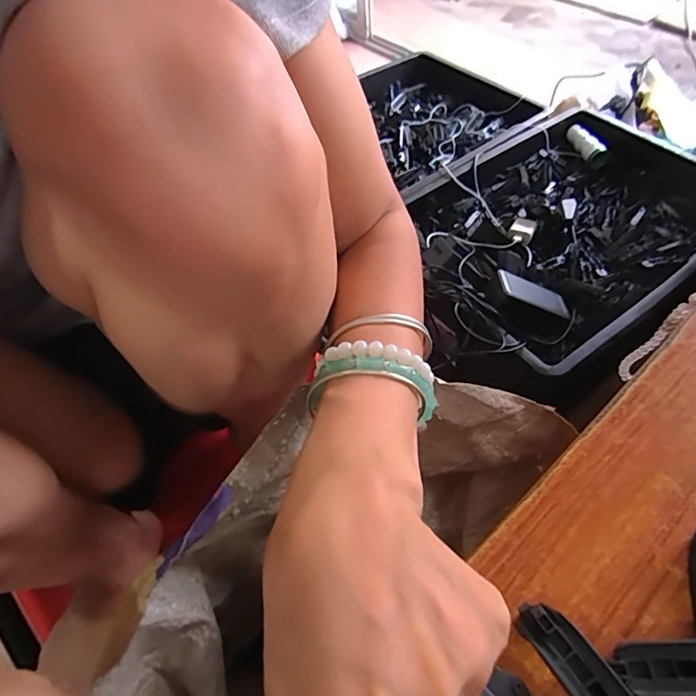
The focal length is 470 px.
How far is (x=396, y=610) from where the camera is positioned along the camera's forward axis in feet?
0.46

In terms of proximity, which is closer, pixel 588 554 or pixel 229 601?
pixel 588 554

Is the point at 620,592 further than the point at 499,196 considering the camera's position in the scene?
No

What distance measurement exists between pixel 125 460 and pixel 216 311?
233mm

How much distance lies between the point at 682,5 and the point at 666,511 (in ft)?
8.72

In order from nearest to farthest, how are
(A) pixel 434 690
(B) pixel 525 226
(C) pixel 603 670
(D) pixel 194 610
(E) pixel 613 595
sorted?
(A) pixel 434 690 → (C) pixel 603 670 → (E) pixel 613 595 → (D) pixel 194 610 → (B) pixel 525 226

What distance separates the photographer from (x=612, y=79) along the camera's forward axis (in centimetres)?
109.5

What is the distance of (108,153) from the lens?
136 millimetres

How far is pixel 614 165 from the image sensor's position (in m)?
0.92

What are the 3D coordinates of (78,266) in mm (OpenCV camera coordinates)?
(-99, -30, 179)

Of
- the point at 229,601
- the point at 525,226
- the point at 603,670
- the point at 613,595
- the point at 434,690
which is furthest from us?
the point at 525,226

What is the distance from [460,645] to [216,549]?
9.24 inches

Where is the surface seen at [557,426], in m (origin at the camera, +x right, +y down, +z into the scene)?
(0.141, 0.053, 0.307)

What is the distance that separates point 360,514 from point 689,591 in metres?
0.16

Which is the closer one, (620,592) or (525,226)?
(620,592)

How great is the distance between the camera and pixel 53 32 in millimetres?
129

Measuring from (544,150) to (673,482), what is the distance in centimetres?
87.9

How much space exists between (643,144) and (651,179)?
0.07 m

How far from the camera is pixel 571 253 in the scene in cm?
79.0

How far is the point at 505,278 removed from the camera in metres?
0.66

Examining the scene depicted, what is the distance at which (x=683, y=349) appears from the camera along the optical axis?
0.27 meters

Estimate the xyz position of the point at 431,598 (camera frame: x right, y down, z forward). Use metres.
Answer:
(0.026, 0.077, 0.144)

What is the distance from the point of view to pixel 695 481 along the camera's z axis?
0.746ft
